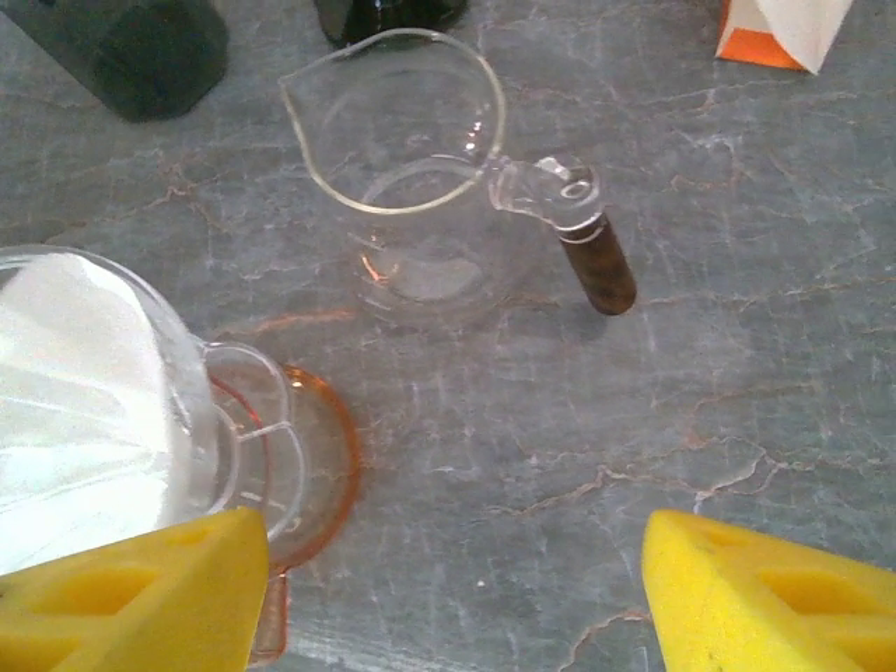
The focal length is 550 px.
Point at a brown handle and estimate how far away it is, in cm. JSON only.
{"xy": [592, 248], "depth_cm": 21.0}
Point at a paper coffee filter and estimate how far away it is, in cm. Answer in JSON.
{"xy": [94, 462], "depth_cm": 11.8}
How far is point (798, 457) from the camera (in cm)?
26.5
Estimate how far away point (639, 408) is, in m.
0.276
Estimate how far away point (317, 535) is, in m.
0.274
